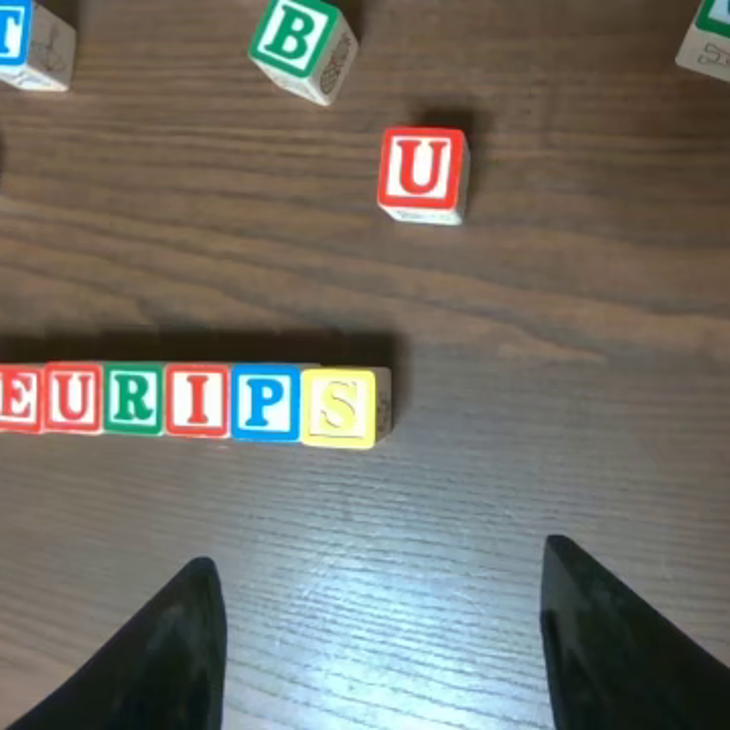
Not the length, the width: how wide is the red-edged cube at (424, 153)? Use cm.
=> 3.3
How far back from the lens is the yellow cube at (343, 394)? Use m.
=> 0.255
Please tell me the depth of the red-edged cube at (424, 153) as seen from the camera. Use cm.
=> 24.5
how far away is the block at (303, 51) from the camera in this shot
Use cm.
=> 25.6
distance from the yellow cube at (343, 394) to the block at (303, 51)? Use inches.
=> 5.3
